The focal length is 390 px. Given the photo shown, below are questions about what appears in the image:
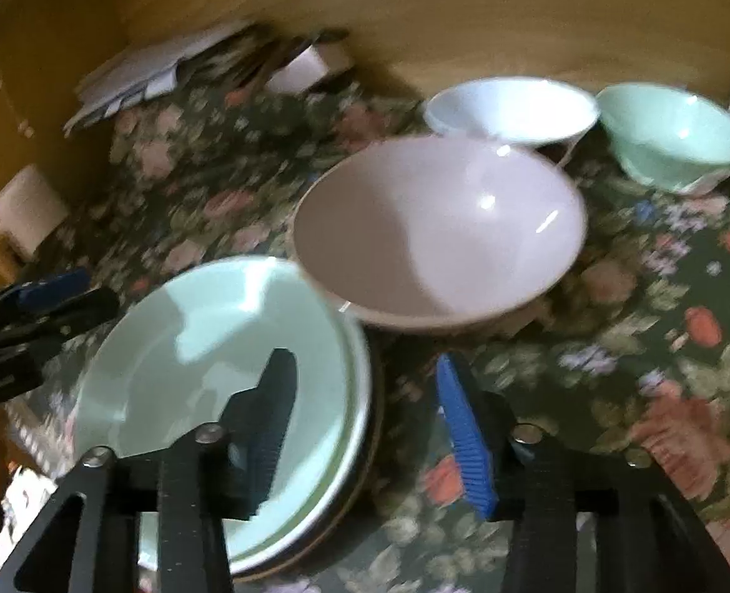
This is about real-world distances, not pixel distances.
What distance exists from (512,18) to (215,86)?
11.30 inches

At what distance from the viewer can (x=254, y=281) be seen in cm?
23.5

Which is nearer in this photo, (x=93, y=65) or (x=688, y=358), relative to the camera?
(x=688, y=358)

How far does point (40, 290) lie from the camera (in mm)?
179

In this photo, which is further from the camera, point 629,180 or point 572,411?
point 629,180

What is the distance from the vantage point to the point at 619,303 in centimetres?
18.9

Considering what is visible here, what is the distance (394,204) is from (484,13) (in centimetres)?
21.7

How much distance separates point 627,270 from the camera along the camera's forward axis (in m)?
0.200

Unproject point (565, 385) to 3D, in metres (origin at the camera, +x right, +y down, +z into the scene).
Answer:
(0.096, 0.044, 0.166)

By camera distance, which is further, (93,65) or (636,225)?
(93,65)

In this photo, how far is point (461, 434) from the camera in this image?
8.6 cm

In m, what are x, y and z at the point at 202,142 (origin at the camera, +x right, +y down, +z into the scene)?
(-0.165, -0.153, 0.344)

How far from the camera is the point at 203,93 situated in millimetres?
310

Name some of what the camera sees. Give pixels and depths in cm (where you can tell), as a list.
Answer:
- green bowl [672,138]: 25.2 cm
- white bowl [510,110]: 31.2 cm
- pink bowl [438,235]: 24.5 cm
- pale mug [29,216]
- floral cloth [657,353]: 16.2 cm
- pale green plate [213,372]: 22.2 cm

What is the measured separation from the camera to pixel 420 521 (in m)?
0.146

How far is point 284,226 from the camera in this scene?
30.6 cm

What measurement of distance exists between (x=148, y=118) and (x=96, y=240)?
0.532 ft

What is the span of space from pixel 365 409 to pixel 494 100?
30.2cm
